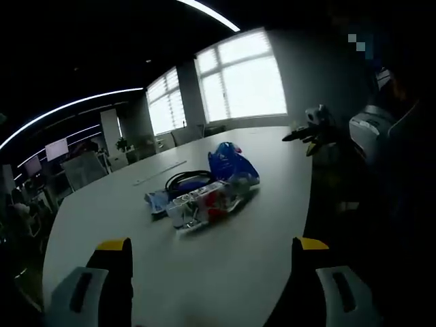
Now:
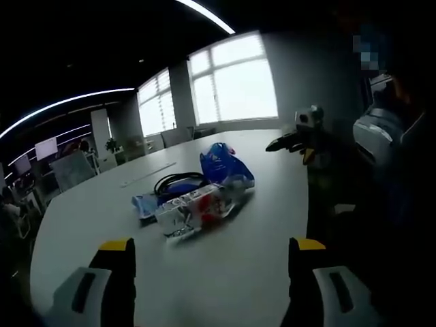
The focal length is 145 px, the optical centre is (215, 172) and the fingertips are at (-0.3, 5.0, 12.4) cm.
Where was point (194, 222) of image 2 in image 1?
[201, 216]
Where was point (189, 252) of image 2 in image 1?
[196, 243]
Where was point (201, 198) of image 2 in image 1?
[207, 194]
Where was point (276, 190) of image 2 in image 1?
[280, 187]
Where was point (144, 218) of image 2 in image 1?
[155, 213]
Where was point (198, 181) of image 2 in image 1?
[206, 179]
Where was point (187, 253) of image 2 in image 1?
[194, 244]
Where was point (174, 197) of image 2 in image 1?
[183, 193]
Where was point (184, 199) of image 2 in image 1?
[193, 195]
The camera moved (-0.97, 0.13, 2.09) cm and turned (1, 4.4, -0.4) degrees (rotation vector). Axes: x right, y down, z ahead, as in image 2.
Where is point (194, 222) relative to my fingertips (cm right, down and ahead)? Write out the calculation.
Same point in image 1: (201, 216)
Lens distortion: small
Corrected for the turn = (201, 216) rotated by (-1, -4.4, 0.4) degrees = (189, 219)
Shift in x = 189 - 194 = -5 px, too small to triangulate
Depth: about 21.6 cm
Right of the camera: about -3.4 cm
Down from the camera: about 7.8 cm
Offset = (right, down, depth) - fingertips = (-3.4, 7.8, 21.6) - (-0.3, 5.0, 12.4) = (-3.1, 2.8, 9.2) cm
Between the fingers? no
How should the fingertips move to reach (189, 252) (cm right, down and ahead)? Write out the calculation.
Same point in image 1: (196, 243)
Lens distortion: too large to triangulate
Depth: about 18.5 cm
Right of the camera: about -3.8 cm
Down from the camera: about 11.6 cm
Offset = (right, down, depth) - fingertips = (-3.8, 11.6, 18.5) - (-0.3, 5.0, 12.4) = (-3.5, 6.6, 6.1) cm
Between the fingers? no
